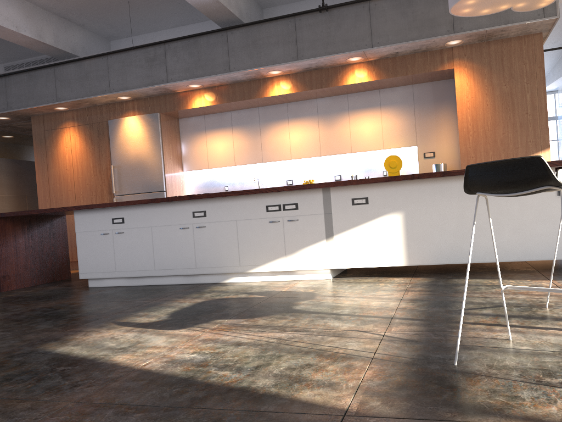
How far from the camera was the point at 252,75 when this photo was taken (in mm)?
7004

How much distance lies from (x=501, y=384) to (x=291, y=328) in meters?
1.38

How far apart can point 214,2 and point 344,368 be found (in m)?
5.56

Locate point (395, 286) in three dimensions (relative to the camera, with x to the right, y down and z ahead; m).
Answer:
(0.81, 0.55, 4.16)

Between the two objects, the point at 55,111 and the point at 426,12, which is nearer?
the point at 426,12

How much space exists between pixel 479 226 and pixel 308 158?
3752 mm

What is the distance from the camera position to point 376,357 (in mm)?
2212

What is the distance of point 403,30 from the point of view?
611 cm

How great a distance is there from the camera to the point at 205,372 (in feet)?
7.17

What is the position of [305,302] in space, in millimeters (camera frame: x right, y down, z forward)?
(33, 616, 3709)

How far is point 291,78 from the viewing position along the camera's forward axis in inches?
278

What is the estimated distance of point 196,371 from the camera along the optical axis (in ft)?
7.26

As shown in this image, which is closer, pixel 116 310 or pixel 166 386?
pixel 166 386

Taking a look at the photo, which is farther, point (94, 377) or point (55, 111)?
point (55, 111)

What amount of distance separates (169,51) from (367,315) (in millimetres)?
5539

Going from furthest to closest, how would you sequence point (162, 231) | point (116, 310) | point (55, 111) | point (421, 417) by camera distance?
point (55, 111), point (162, 231), point (116, 310), point (421, 417)

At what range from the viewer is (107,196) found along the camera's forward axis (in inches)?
318

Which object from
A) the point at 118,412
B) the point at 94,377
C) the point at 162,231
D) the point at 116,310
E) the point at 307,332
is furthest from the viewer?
the point at 162,231

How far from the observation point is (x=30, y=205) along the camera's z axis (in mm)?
9669

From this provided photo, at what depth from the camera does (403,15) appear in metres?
6.10

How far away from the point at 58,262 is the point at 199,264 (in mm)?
2773

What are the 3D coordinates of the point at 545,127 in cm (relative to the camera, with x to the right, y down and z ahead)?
(307, -118, 612)

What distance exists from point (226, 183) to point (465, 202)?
15.6ft
